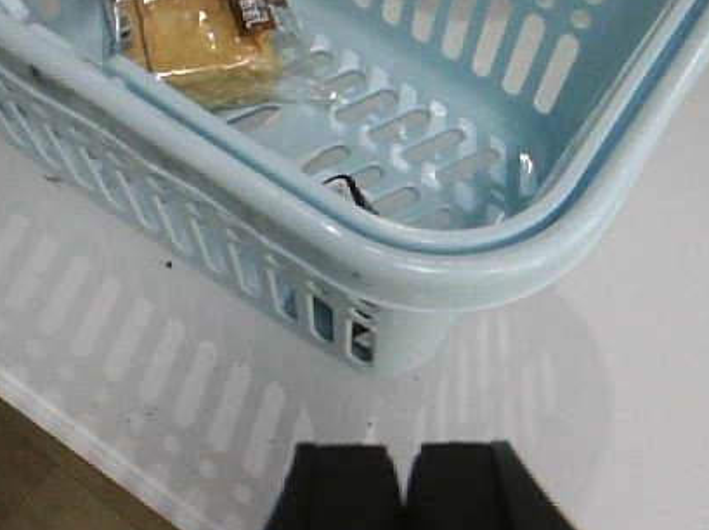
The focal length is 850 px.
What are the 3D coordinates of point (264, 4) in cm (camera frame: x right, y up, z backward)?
(-4.4, 12.7, -42.0)

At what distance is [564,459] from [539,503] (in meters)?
0.315

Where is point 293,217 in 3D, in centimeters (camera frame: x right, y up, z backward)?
(-1.6, 1.3, -22.7)

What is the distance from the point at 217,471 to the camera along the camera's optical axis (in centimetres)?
38.1

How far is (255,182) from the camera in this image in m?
0.230

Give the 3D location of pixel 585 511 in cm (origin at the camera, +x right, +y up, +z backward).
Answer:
(10.5, -11.2, -38.3)

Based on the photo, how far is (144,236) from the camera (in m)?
0.427

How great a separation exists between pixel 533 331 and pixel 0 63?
26.8 centimetres

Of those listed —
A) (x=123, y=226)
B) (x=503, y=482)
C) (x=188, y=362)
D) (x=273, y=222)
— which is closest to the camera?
(x=503, y=482)

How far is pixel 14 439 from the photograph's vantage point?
44.84 inches

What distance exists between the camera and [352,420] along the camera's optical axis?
15.53 inches

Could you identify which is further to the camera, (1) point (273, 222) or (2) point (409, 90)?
(2) point (409, 90)

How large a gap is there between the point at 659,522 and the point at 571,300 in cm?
11.3

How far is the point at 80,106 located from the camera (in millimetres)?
247

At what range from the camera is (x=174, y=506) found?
374mm

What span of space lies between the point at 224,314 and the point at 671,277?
0.229 meters

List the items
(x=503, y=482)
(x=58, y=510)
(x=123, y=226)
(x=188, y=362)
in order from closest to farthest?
(x=503, y=482)
(x=188, y=362)
(x=123, y=226)
(x=58, y=510)

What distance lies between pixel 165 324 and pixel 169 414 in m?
0.044

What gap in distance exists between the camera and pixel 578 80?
1.332ft

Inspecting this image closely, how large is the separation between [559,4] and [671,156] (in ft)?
0.431

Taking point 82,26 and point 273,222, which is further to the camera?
point 82,26

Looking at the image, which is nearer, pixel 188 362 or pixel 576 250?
pixel 576 250

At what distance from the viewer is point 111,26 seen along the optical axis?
0.430m
